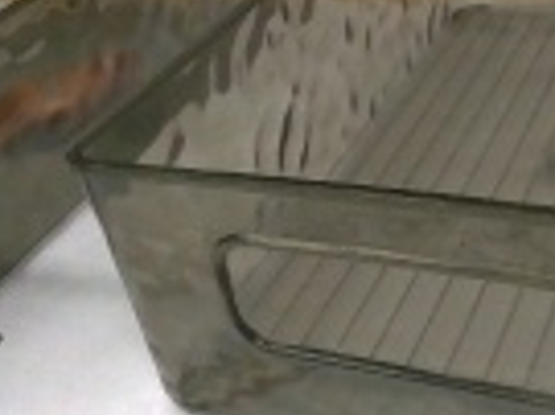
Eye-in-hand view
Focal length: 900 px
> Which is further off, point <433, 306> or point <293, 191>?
point <433, 306>
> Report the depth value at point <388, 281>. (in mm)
256
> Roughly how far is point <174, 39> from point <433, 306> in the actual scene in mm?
180
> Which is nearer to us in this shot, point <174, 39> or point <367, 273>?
point <367, 273>
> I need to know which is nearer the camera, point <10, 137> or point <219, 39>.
point <219, 39>
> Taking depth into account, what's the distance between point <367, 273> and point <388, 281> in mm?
8
